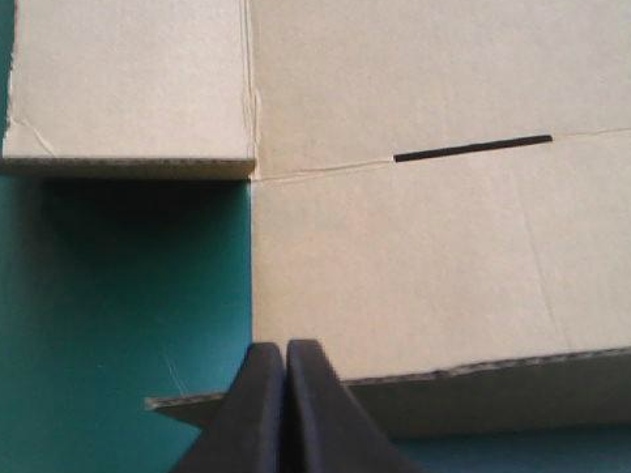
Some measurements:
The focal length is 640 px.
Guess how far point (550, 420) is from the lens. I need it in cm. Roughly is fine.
21 cm

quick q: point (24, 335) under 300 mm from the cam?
Yes

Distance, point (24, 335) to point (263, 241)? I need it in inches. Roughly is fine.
4 in

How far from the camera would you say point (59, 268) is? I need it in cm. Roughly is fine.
24 cm

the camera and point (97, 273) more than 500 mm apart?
No

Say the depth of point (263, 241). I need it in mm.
249 mm

